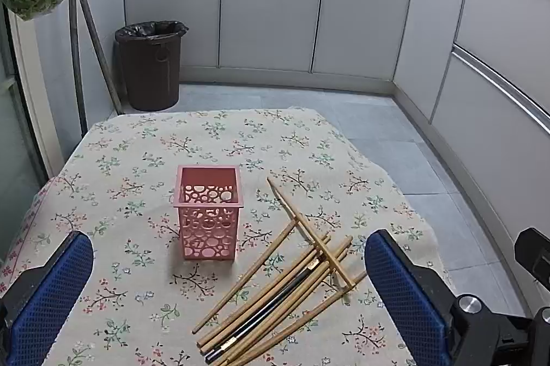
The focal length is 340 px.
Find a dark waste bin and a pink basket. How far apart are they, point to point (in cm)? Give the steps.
Dark waste bin: pixel (147, 45), depth ≈ 112.9 cm
Pink basket: pixel (207, 229), depth ≈ 39.3 cm
Offset across the image ≈ 51.9 cm
Depth offset = 112.9 - 39.3 = 73.6 cm
Total distance = √(offset across the image² + depth offset²) = √(51.9² + 73.6²) = 90.1 cm
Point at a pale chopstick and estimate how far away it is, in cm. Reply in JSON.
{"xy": [253, 268], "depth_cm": 41.1}
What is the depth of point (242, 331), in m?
0.34
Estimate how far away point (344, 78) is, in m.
1.47
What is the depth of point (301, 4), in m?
1.28
